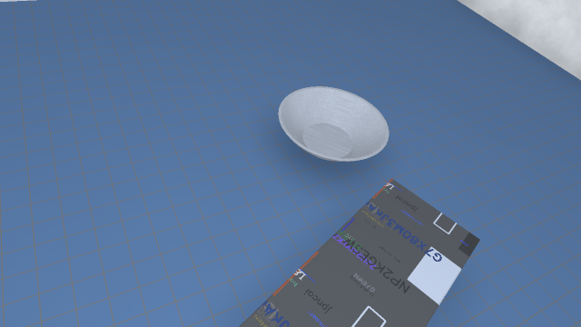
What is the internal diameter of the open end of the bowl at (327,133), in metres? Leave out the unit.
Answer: 0.106
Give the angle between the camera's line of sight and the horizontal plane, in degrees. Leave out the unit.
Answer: 46
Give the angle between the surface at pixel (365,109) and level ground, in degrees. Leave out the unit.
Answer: 48
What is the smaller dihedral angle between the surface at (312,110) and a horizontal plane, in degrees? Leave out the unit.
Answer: 45
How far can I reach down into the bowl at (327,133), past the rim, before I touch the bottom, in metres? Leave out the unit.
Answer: 0.027
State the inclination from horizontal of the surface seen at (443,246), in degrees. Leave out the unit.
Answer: 0
